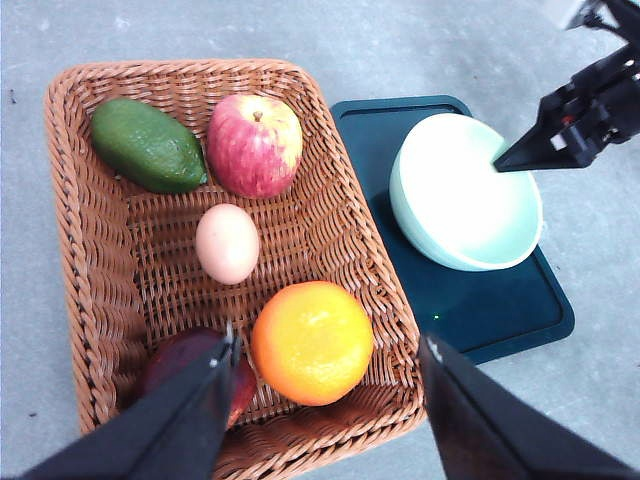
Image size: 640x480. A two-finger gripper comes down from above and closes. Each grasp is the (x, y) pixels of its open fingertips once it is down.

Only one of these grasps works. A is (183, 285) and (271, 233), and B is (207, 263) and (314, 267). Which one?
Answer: A

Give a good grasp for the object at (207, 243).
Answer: [[180, 253], [270, 253]]

